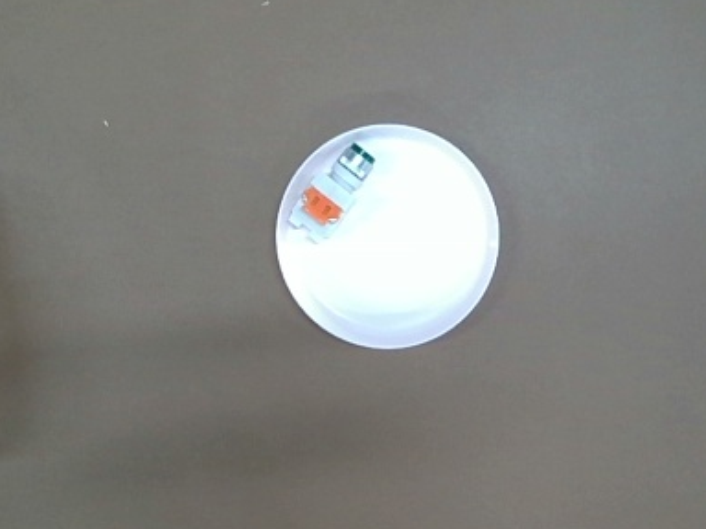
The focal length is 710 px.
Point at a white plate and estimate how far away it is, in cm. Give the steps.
Pixel: (405, 265)
Endpoints: (387, 125), (387, 348)
Apparent span = 348 - 125 = 223 px
Actual span ≈ 18.3 cm
Distance from the camera = focal length · actual span / apparent span = 710 · 18.3 / 223 = 58.3 cm
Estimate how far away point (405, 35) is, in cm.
57.5
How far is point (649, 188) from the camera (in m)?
0.587
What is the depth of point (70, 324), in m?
0.623
